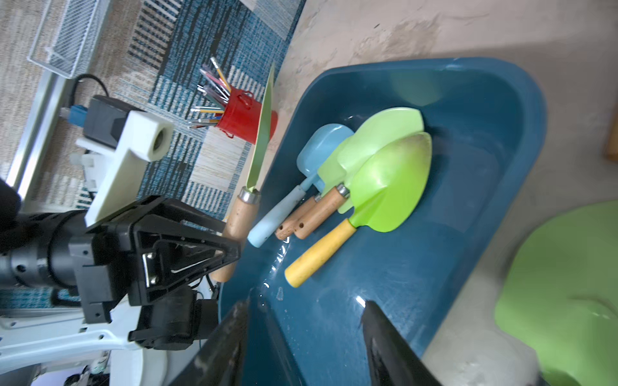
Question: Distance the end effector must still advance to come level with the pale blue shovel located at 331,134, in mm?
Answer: Close to 235 mm.

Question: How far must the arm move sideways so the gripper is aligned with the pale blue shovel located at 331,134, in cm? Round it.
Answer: Close to 3 cm right.

